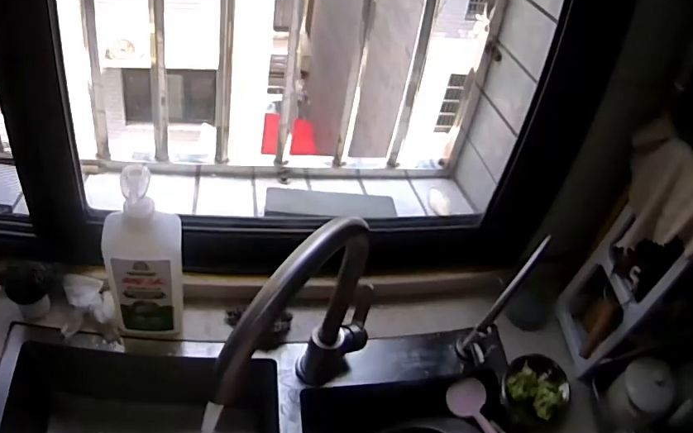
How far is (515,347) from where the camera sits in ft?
2.548

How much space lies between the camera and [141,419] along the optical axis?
0.715 m

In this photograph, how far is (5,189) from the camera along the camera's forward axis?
0.747m

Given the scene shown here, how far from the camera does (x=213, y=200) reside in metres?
0.850

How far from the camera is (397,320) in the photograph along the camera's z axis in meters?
0.795

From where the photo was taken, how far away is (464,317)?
80.2cm

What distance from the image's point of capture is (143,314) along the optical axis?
619 millimetres

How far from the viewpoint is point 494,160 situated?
0.897 metres

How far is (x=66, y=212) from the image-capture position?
0.582 meters
